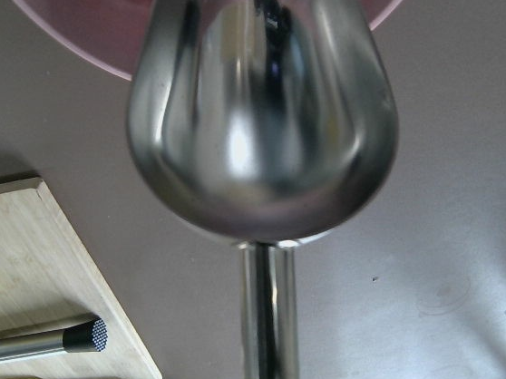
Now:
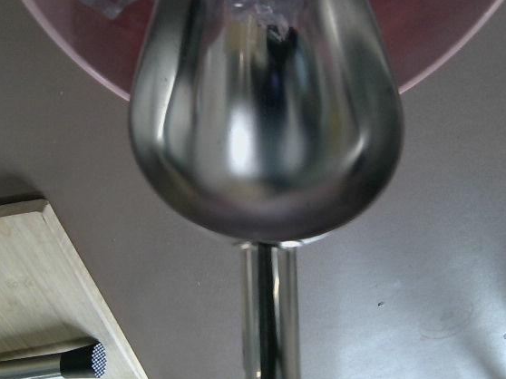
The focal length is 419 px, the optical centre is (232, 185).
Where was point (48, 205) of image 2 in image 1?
[43, 182]
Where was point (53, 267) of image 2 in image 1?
[50, 244]
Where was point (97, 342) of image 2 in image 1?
[98, 318]
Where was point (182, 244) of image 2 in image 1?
[174, 220]
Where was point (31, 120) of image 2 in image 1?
[21, 99]
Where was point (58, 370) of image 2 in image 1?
[61, 345]
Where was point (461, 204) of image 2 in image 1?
[447, 174]
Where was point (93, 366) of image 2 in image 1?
[94, 340]
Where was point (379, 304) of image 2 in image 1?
[373, 279]
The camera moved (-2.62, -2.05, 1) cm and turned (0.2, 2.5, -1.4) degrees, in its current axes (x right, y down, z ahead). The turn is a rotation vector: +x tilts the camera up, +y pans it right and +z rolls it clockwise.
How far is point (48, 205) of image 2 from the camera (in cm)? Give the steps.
Match in image 1: (43, 182)
Lens distortion: small
Without the rotation = (43, 182) rotated by (-0.2, -2.5, 1.4) degrees = (21, 178)
Shift in x = 21 − 48 = -27 px
Pixels from centre = 21 − 232 = -211 px
Depth = (focal length × move right − pixels from centre × move ahead) ÷ shift = (419 × (-2.62) − (-211) × 1) ÷ (-27) = (-1097.78 − (-211)) ÷ (-27) = -886.78 ÷ (-27) = 32.8 cm
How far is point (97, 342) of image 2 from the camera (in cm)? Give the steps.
Match in image 1: (98, 318)
Lens distortion: small
Without the rotation = (98, 318) rotated by (-0.2, -2.5, 1.4) degrees = (74, 318)
Shift in y = 318 − 342 = -24 px
Pixels from centre = 318 − 185 = 133 px
Depth = (focal length × move down − pixels from centre × move ahead) ÷ shift = (419 × (-2.05) − 133 × 1) ÷ (-24) = (-858.95 − 133) ÷ (-24) = -991.95 ÷ (-24) = 41.3 cm
